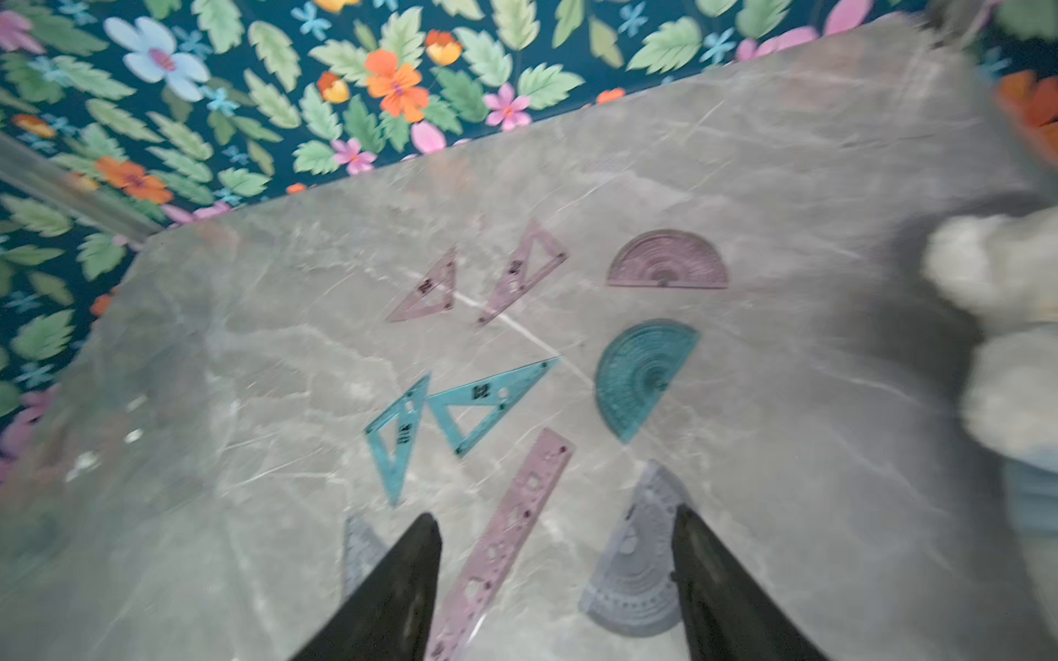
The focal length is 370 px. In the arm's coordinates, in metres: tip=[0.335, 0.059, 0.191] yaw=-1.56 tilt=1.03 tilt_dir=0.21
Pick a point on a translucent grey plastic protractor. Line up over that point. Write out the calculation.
Translucent grey plastic protractor: at (635, 577)
Going straight down, the gripper lands at: (632, 548)
Error right in the picture ≈ 0.001 m
Error up in the picture ≈ -0.015 m
Picture right, in the arm's axes = (cos(yaw), sin(yaw)) = (cos(-1.56), sin(-1.56)) = (0.011, -1.000)
Picture up, in the arm's axes = (-sin(yaw), cos(yaw)) = (1.000, 0.011)
Move = error right · picture right + error up · picture up = 0.001 · (0.011, -1.000) + (-0.015) · (1.000, 0.011) = (-0.015, -0.001) m
Goal = tip + move = (0.335, 0.059) + (-0.015, -0.001) = (0.320, 0.058) m
Distance to move = √((-0.015)² + (-0.001)²) = 0.015 m
Lined up already (within 0.02 m)? 0.015 < 0.02, so yes
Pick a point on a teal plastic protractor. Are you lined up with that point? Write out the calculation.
Teal plastic protractor: at (641, 372)
Going straight down, the gripper lands at: (632, 548)
Error right in the picture ≈ 0.019 m
Error up in the picture ≈ 0.113 m
Picture right, in the arm's axes = (cos(yaw), sin(yaw)) = (cos(-1.56), sin(-1.56)) = (0.011, -1.000)
Picture up, in the arm's axes = (-sin(yaw), cos(yaw)) = (1.000, 0.011)
Move = error right · picture right + error up · picture up = 0.019 · (0.011, -1.000) + 0.113 · (1.000, 0.011) = (0.113, -0.018) m
Goal = tip + move = (0.335, 0.059) + (0.113, -0.018) = (0.448, 0.041) m
Distance to move = √(0.113² + (-0.018)²) = 0.114 m
Lined up (within 0.02 m)? 0.114 ≥ 0.02, so no
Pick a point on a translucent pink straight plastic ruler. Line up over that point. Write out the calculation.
Translucent pink straight plastic ruler: at (503, 544)
Going straight down, the gripper lands at: (632, 548)
Error right in the picture ≈ -0.091 m
Error up in the picture ≈ 0.001 m
Picture right, in the arm's axes = (cos(yaw), sin(yaw)) = (cos(-1.56), sin(-1.56)) = (0.011, -1.000)
Picture up, in the arm's axes = (-sin(yaw), cos(yaw)) = (1.000, 0.011)
Move = error right · picture right + error up · picture up = -0.091 · (0.011, -1.000) + 0.001 · (1.000, 0.011) = (0.000, 0.091) m
Goal = tip + move = (0.335, 0.059) + (0.000, 0.091) = (0.335, 0.150) m
Distance to move = √(0.000² + 0.091²) = 0.091 m
Lined up already (within 0.02 m)? 0.091 ≥ 0.02, so no
